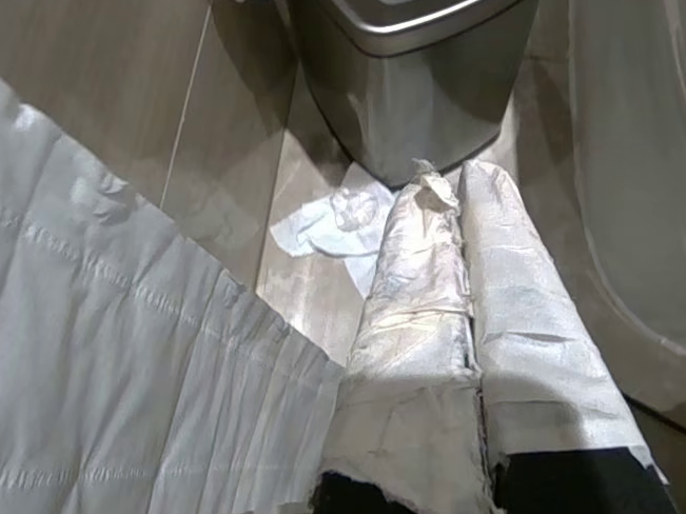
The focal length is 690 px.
How far away does point (501, 140) sit from the point where this was shot? Answer in centimetres.
78.2
How far away does point (490, 100) sit from the point where this was shot? Answer in centimetres.
65.3
How far away does point (213, 19) sit from the point where this was shot? Answer in centimetres.
52.7
How far away does point (677, 205) sit from the point where this was shot? Answer in centimetres.
56.5
How far away does point (493, 60) sit from the point where this was shot? Answer in centimetres.
57.2
